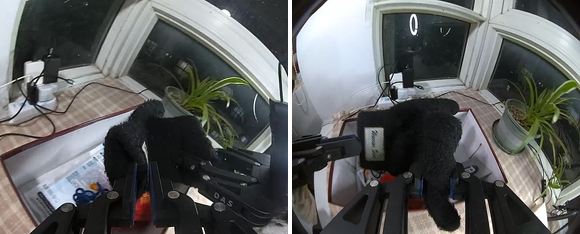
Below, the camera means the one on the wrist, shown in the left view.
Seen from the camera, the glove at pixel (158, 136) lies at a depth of 0.162 m.
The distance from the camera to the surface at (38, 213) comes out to 0.133 m.
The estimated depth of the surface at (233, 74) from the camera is 0.463 m.
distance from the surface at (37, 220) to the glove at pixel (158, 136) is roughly 0.200 m
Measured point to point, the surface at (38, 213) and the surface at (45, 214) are 0.011 m apart.
